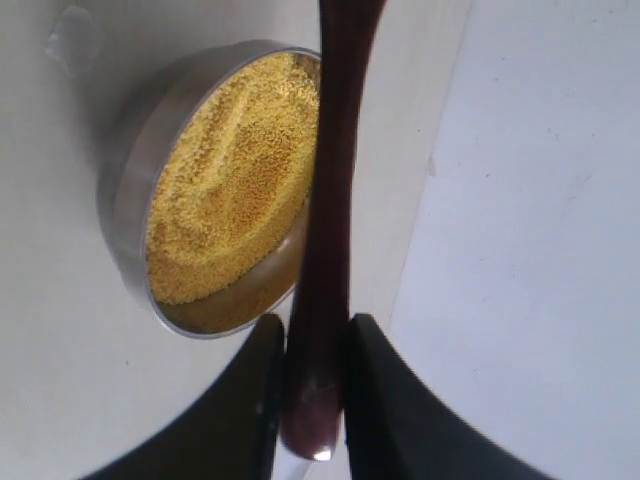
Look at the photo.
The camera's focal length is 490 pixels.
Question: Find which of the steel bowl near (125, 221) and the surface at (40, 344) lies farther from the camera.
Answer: surface at (40, 344)

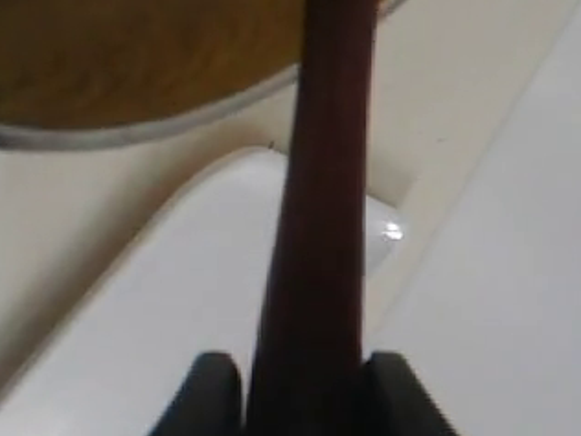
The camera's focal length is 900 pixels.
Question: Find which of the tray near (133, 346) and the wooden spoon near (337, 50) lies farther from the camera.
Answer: tray

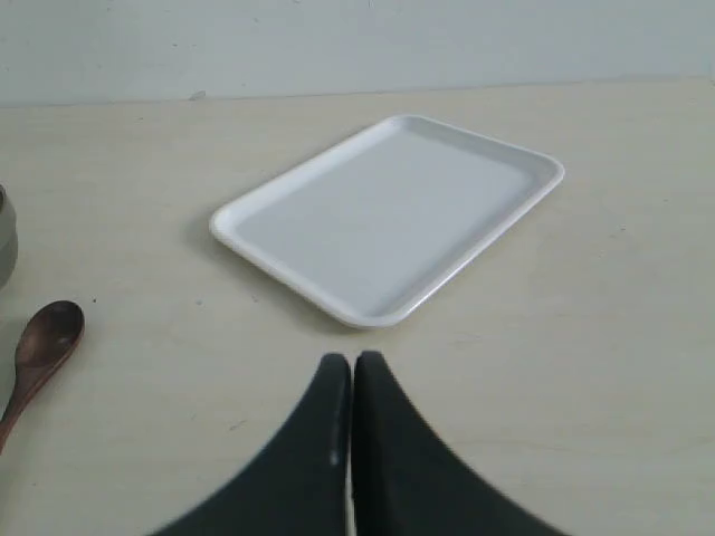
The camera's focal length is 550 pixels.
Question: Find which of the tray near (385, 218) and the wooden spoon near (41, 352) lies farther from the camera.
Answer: tray

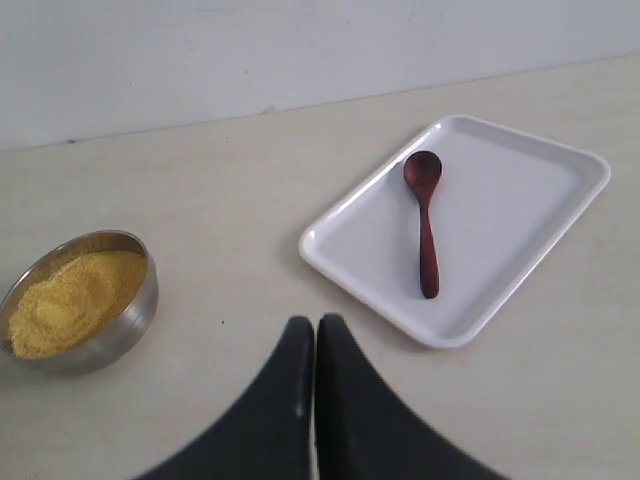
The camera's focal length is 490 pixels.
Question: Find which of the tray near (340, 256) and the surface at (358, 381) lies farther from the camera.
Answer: tray near (340, 256)

